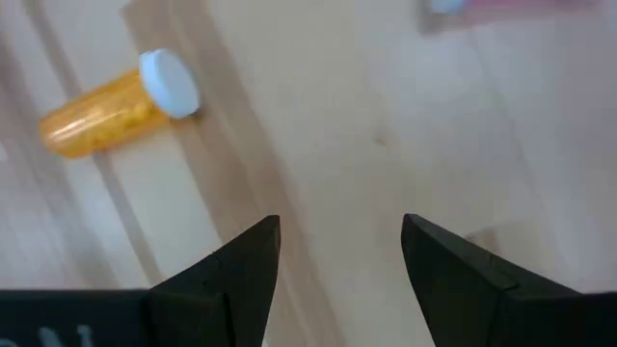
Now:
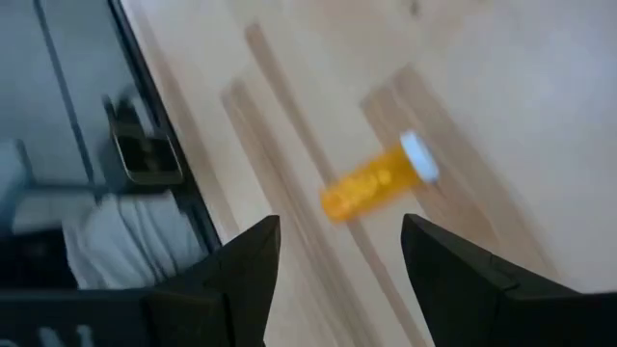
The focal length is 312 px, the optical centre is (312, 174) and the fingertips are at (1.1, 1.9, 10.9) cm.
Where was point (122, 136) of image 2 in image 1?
out of view
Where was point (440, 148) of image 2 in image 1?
[205, 76]
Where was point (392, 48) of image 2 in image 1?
out of view
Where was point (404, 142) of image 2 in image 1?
[144, 62]
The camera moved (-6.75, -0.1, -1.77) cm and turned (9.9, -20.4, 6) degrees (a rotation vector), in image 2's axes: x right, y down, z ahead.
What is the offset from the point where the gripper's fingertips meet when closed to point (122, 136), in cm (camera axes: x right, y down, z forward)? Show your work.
In image 1: out of view, so can't triangulate
Depth by eye ≈ 22.2 cm
Right of the camera ≈ -13.7 cm
Down from the camera ≈ -2.8 cm
From the fingertips = (right, down, depth) - fingertips = (-13.7, -2.8, 22.2) - (1.1, 1.9, 10.9) = (-14.8, -4.7, 11.3) cm
If I closed now, would that point be between the fingertips? no
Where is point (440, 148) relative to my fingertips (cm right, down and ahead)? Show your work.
In image 1: (205, 76)
Lens distortion: small
Corrected for the turn = (205, 76) rotated by (-9.9, 20.4, -6) degrees = (316, 142)
Parallax in x = 316 - 440 = -124 px
Pixels from centre = 316 - 312 = 4 px
Depth = (focal length * move right - pixels from centre * move ahead) / parallax = (312 * (-6.75) - 4 * (-1.77)) / (-124) = (-2106 - (-7.08)) / (-124) = -2098.92 / (-124) = 16.9 cm
Right of the camera = (x - centre x) * depth / focal length = (440 - 312) * 16.9 / 312 = 6.9 cm
Down from the camera = (y - centre y) * depth / focal length = (148 - 174) * 16.9 / 312 = -1.4 cm
From the fingertips = (right, down, depth) - fingertips = (6.9, -1.4, 16.9) - (1.1, 1.9, 10.9) = (5.8, -3.3, 6.0) cm
If I closed now, would that point be between the fingertips? no
